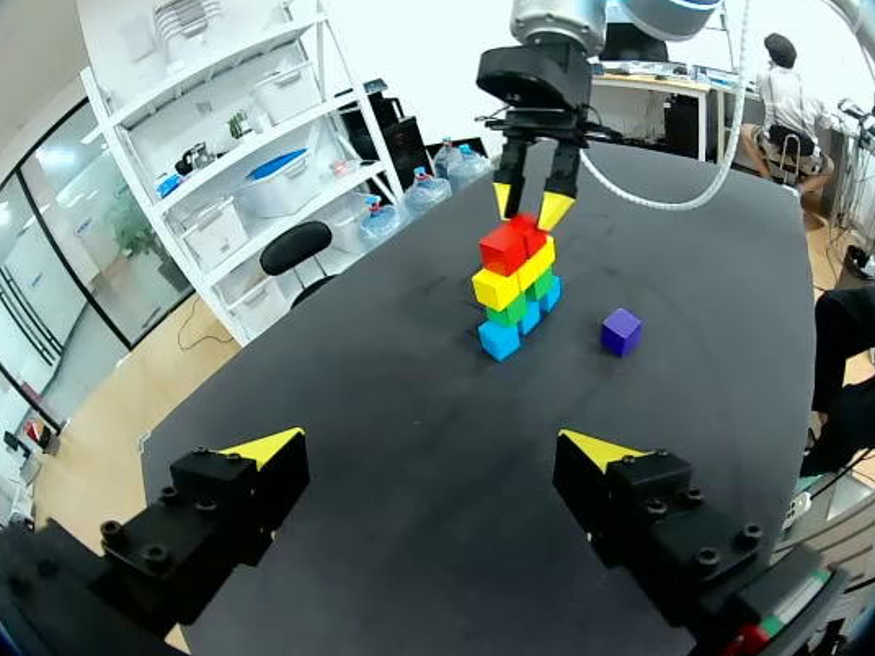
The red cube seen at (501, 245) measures 1.7 inches across.
